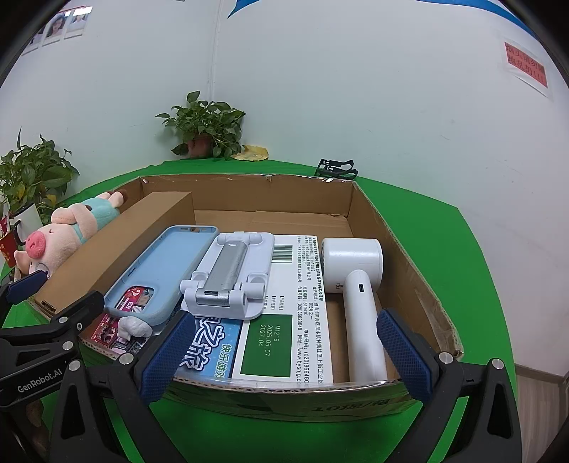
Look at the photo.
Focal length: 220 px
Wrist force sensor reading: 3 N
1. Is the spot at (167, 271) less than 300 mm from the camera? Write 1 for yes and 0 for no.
1
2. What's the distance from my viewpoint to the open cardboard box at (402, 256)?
~172 mm
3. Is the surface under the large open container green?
Yes, the surface under it is green.
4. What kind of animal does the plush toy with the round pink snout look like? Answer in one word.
Pig
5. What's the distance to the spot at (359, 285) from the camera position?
~172 mm
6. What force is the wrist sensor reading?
The wrist force sensor reads 3 N.
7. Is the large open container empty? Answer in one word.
No
